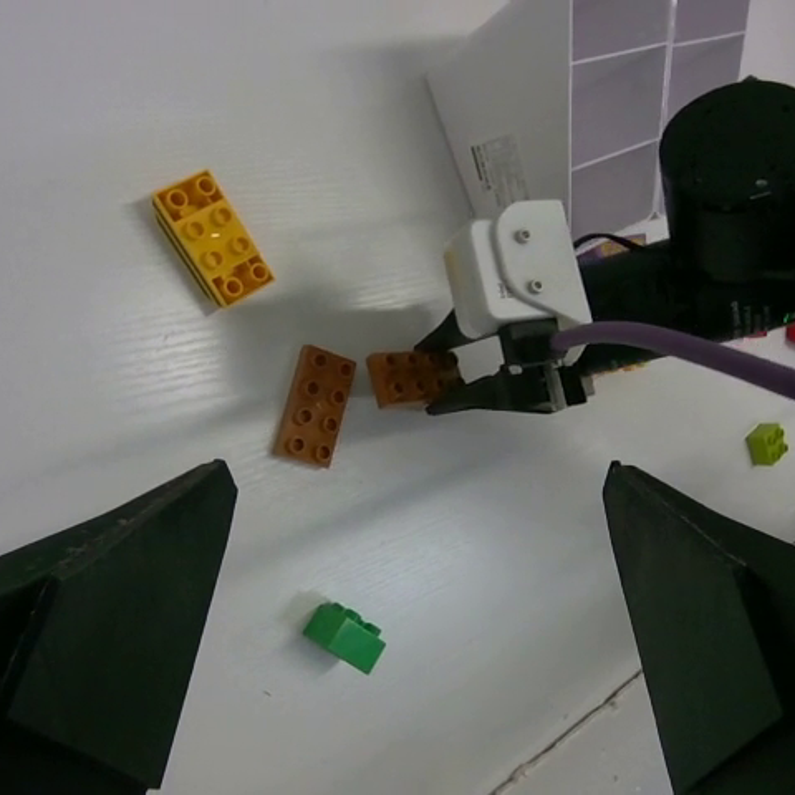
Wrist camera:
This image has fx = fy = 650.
Hey, is the small orange brick at <318, 393> off to the left of your fingertips? Format: JSON
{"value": true}
Do the gripper's fingertips sit more than 0.4 m away from the small green brick at <337, 628>, measured in a straight line? Format: JSON
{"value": false}
Assuming the small orange brick at <318, 393> stays put, should the small green brick at <337, 628> be carried down or up in the picture to reach it? Format: JSON
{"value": "up"}
